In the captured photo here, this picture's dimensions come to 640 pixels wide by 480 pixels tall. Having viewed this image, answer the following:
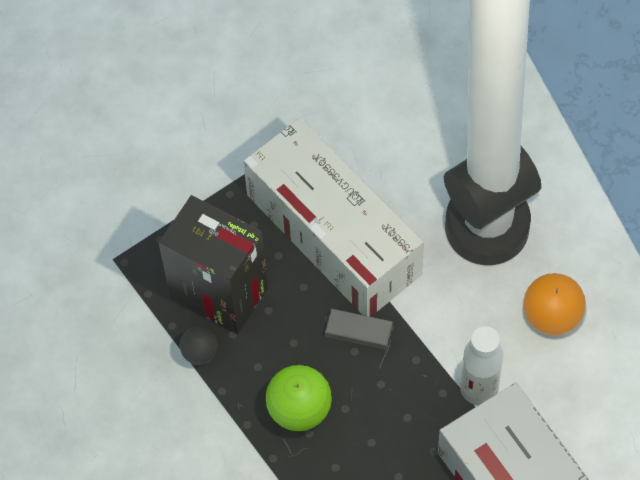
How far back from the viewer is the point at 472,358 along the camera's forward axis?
7.461 feet

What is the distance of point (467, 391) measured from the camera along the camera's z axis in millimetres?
2348

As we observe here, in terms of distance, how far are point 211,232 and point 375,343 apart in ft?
0.776

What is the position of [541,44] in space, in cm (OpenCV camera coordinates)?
(36.8, -32.5, 352.4)

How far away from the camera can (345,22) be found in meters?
2.591

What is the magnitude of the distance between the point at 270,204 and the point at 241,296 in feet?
0.448

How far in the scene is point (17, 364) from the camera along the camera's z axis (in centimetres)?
240.4

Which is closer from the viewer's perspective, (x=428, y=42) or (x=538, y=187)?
(x=538, y=187)

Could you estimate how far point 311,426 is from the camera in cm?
232.8

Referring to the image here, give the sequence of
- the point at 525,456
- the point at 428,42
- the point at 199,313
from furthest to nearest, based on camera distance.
1. the point at 428,42
2. the point at 199,313
3. the point at 525,456

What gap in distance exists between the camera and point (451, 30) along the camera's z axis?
8.474 feet

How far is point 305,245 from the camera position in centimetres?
242.6

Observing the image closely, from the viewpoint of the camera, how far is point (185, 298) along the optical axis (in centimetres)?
240.4

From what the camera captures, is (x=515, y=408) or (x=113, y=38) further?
(x=113, y=38)

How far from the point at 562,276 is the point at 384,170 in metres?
0.263

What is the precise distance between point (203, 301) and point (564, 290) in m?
0.403

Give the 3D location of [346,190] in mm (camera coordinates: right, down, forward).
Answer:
(30, -56, 2389)
